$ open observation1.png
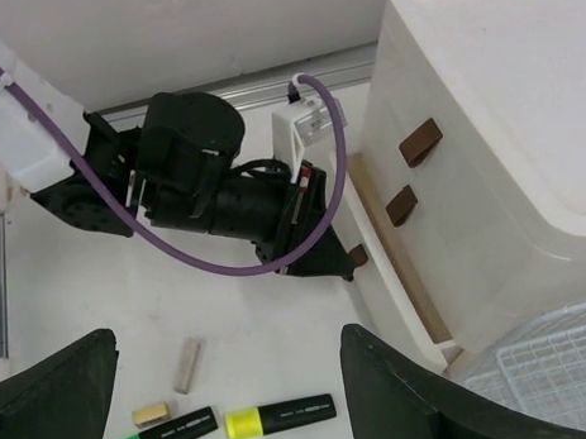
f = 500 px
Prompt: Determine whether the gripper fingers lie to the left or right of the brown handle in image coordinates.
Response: left

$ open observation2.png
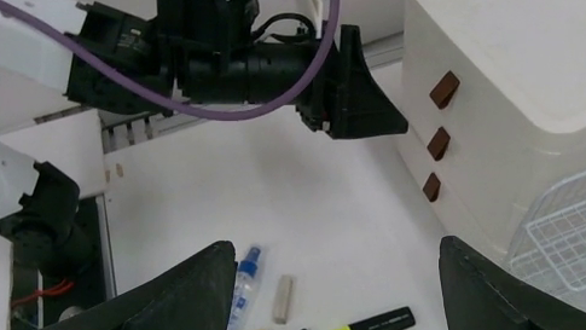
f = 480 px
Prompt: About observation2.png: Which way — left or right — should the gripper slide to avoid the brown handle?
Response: left

